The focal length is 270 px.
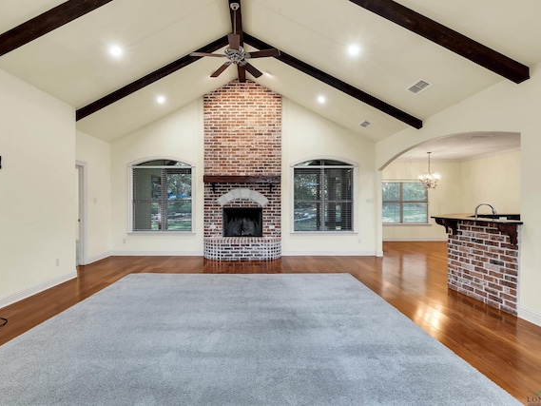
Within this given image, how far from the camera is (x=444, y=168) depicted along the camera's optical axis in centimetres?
910

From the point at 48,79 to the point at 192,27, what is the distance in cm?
215

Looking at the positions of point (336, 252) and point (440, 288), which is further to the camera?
point (336, 252)

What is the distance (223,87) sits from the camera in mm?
6576

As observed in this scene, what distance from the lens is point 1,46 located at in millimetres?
2926

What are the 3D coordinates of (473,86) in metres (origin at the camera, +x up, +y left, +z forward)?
(1.46, -2.54, 3.46)

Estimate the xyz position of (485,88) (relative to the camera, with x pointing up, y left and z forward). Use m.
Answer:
(1.40, -2.64, 3.41)

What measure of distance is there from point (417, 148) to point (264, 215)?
4388 millimetres

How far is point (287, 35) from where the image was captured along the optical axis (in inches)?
169

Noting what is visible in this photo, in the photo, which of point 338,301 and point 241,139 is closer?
point 338,301

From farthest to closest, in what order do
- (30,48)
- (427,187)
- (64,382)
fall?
(427,187) → (30,48) → (64,382)

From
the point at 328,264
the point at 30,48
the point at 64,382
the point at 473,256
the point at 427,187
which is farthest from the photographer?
the point at 427,187

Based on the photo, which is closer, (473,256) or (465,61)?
(465,61)

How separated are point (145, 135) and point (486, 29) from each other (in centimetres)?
632

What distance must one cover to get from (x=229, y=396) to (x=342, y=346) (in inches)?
43.0

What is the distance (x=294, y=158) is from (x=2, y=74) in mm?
5084

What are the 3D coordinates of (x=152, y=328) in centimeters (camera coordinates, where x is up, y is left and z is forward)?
(-125, 118, 273)

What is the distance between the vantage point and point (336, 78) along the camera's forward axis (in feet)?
15.8

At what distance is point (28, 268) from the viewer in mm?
3672

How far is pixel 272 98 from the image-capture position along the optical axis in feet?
21.6

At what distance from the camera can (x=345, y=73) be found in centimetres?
450

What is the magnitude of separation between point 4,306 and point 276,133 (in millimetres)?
5522

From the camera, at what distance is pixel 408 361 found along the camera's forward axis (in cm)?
218
